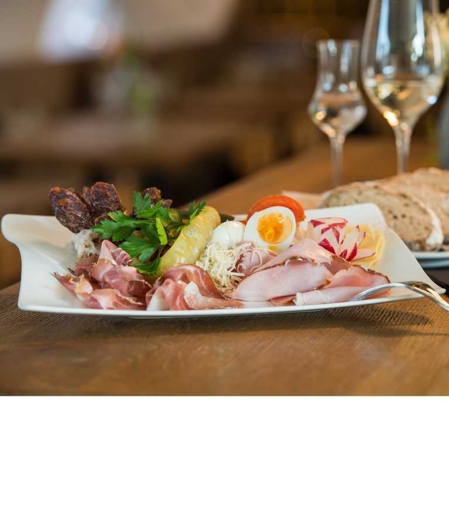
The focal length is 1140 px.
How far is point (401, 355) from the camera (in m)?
0.985
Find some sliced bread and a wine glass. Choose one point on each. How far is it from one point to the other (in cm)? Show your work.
Sliced bread: pixel (394, 212), depth ≈ 129.3 cm
Wine glass: pixel (337, 96), depth ≈ 153.4 cm
Difference in the image plane ≈ 17.0 cm
Depth difference = 153.4 − 129.3 = 24.1 cm
Total distance = √(difference in the image plane² + depth difference²) = √(17.0² + 24.1²) = 29.5 cm
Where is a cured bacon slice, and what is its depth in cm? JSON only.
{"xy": [187, 291], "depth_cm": 102.6}
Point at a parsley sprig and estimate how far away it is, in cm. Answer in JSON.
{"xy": [145, 230], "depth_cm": 108.8}
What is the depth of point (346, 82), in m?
1.532
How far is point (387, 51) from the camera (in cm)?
146.7
